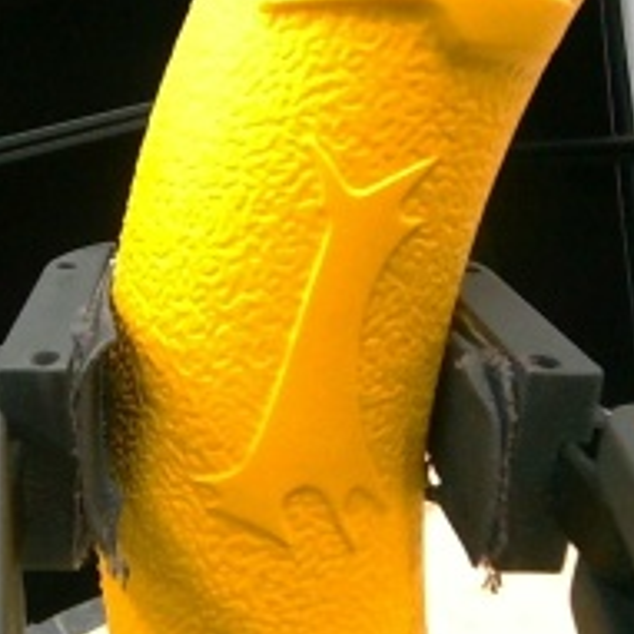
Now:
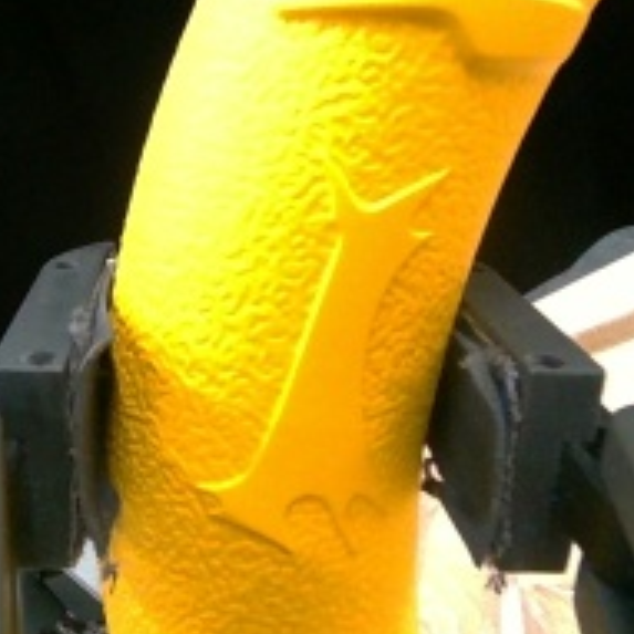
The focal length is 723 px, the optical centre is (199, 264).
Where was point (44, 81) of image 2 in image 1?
out of view
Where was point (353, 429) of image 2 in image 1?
moved
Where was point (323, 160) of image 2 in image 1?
moved
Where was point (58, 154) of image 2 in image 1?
out of view
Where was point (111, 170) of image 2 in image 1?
out of view
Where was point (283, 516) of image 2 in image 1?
moved
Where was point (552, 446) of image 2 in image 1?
on the gripper
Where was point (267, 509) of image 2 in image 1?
moved
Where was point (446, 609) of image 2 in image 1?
out of view
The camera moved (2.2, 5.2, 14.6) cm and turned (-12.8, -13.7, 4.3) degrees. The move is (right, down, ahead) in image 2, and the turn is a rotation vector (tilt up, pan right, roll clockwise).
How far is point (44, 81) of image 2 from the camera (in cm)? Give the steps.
Same point in image 1: out of view, so can't triangulate
Depth ≈ 107.3 cm
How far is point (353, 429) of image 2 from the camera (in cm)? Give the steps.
Same point in image 1: it moved, so can't triangulate
Depth ≈ 8.0 cm
